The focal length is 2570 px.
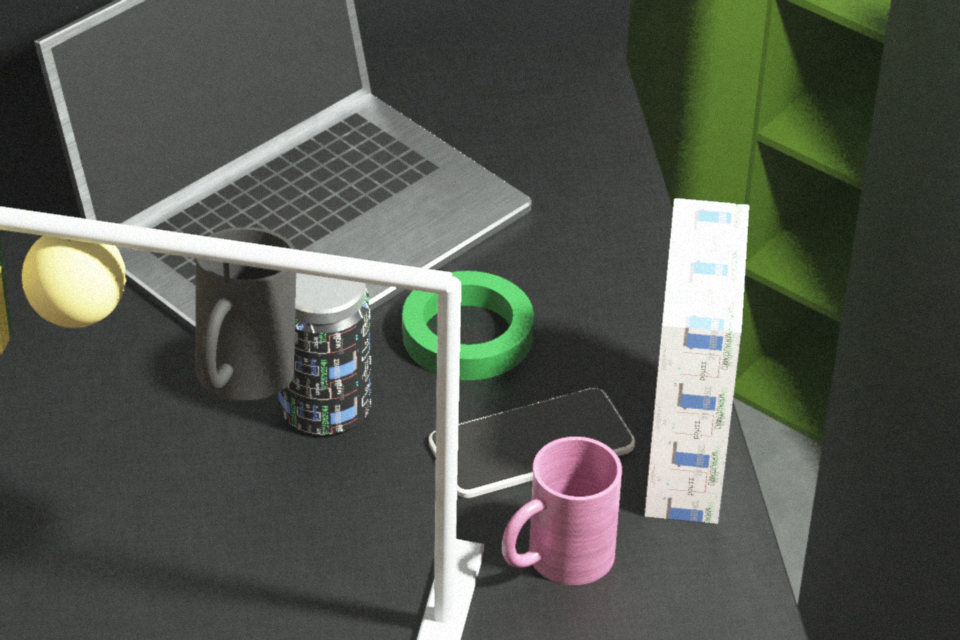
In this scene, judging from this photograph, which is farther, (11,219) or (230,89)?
(230,89)

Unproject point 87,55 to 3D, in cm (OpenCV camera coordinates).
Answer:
(-33.0, -22.2, 216.2)

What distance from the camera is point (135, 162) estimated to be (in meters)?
2.23

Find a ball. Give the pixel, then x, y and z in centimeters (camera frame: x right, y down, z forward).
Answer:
(73, 280), at (-27.4, -2.7, 173.5)

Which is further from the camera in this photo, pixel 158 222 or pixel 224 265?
pixel 158 222

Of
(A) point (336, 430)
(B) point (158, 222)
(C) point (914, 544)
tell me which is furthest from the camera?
(C) point (914, 544)

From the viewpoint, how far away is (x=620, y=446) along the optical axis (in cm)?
206.7

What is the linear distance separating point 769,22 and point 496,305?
100.6cm

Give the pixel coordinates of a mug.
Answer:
(245, 322)

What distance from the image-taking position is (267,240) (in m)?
1.80

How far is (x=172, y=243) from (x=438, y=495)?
27.2 centimetres

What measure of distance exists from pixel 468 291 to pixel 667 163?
998 millimetres

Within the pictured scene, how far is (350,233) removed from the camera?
7.386 ft

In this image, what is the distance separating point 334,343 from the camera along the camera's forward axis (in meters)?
2.01

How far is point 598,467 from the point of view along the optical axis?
1962 mm

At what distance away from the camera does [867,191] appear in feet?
8.83

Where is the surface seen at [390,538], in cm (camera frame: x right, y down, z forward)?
(-7.0, 17.0, 199.9)

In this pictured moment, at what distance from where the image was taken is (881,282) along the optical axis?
2667mm

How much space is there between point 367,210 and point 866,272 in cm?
67.9
